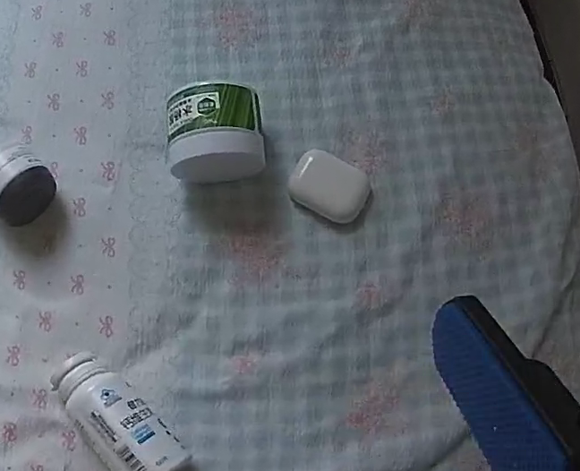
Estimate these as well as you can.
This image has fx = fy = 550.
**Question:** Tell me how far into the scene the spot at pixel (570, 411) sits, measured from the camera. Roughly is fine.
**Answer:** 8 centimeters or so.

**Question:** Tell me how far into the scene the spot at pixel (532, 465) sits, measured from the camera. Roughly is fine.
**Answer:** 8 centimeters or so.

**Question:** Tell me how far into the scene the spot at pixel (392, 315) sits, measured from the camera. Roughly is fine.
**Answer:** 40 centimeters or so.

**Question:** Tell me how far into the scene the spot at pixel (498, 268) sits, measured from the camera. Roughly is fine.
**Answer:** 41 centimeters or so.

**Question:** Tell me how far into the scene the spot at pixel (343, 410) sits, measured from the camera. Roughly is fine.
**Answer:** 38 centimeters or so.

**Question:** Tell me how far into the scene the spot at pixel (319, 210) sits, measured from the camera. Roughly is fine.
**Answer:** 41 centimeters or so.

